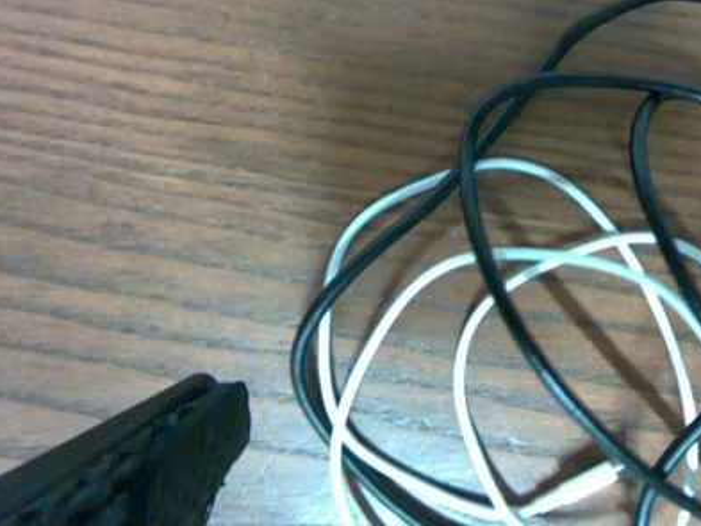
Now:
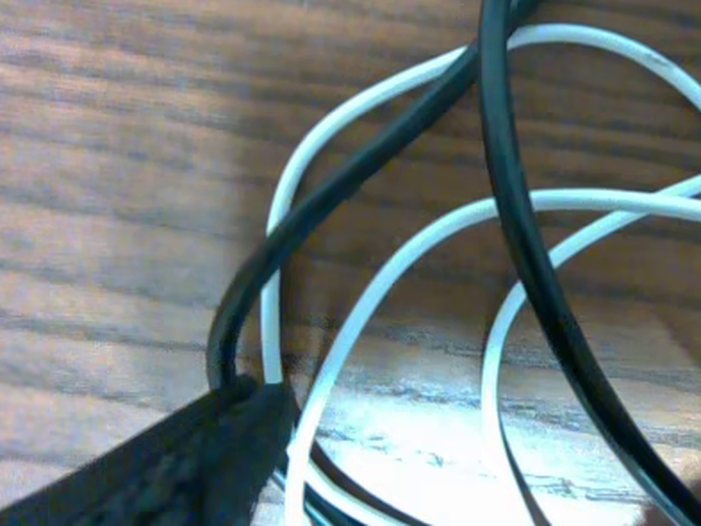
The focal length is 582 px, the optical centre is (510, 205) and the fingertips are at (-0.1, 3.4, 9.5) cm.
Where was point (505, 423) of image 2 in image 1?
[469, 401]
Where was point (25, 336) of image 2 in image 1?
[169, 344]
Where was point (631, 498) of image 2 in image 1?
[550, 453]
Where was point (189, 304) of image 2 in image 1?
[275, 323]
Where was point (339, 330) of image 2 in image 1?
[368, 340]
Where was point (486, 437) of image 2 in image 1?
[457, 411]
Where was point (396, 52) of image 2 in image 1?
[408, 173]
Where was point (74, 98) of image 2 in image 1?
[215, 198]
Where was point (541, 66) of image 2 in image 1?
[492, 182]
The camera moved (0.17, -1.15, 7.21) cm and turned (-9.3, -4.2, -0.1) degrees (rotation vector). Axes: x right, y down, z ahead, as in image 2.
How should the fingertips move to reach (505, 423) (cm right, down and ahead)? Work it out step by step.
Same point in image 1: (469, 401)
Lens distortion: small
Without the rotation = (469, 401) rotated by (9.3, 4.2, 0.1) degrees = (512, 300)
Shift in y = 300 - 423 = -123 px
Pixels from centre = 300 - 205 = 95 px
Depth = (focal length * move down - pixels from centre * move ahead) / shift = (582 * (-1.15) - 95 * 7.21) / (-123) = (-669.3 - 684.95) / (-123) = -1354.25 / (-123) = 11.0 cm
Right of the camera = (x - centre x) * depth / focal length = (505 - 510) * 11.0 / 582 = -0.1 cm
Down from the camera = (y - centre y) * depth / focal length = (423 - 205) * 11.0 / 582 = 4.1 cm
From the fingertips = (right, down, depth) - fingertips = (-0.1, 4.1, 11.0) - (-0.1, 3.4, 9.5) = (0.0, 0.7, 1.5) cm
Between the fingers? maybe
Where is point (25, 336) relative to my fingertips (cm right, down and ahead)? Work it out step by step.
Same point in image 1: (169, 344)
Lens distortion: small
Without the rotation = (169, 344) rotated by (9.3, 4.2, 0.1) degrees = (231, 243)
Shift in x = 231 - 25 = 206 px
Pixels from centre = 231 - 510 = -279 px
Depth = (focal length * move right - pixels from centre * move ahead) / shift = (582 * 0.17 - (-279) * 7.21) / 206 = (98.94 - (-2011.59)) / 206 = 2110.53 / 206 = 10.2 cm
Right of the camera = (x - centre x) * depth / focal length = (25 - 510) * 10.2 / 582 = -8.5 cm
Down from the camera = (y - centre y) * depth / focal length = (336 - 205) * 10.2 / 582 = 2.3 cm
From the fingertips = (right, down, depth) - fingertips = (-8.5, 2.3, 10.2) - (-0.1, 3.4, 9.5) = (-8.4, -1.1, 0.7) cm
Between the fingers? no
